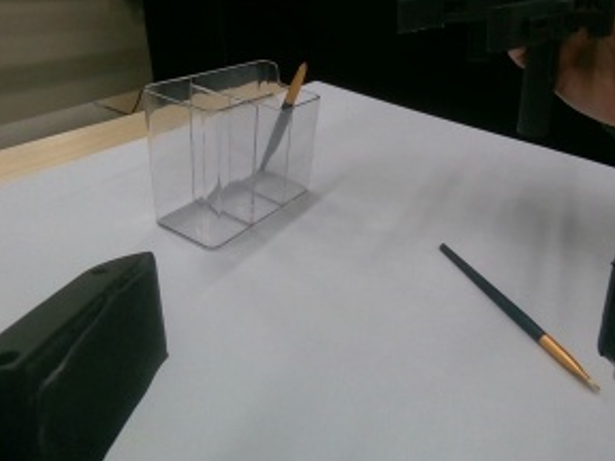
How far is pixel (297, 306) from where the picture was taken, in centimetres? 29.0 cm from the camera.
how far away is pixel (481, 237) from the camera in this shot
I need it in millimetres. Approximately 378 mm.
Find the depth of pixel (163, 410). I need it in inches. That's 8.7 in.
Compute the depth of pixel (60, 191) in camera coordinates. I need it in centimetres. It's about 37.6 cm away.
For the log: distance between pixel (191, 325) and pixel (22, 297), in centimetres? Roughly 9.9 cm in a straight line.
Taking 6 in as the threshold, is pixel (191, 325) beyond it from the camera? yes
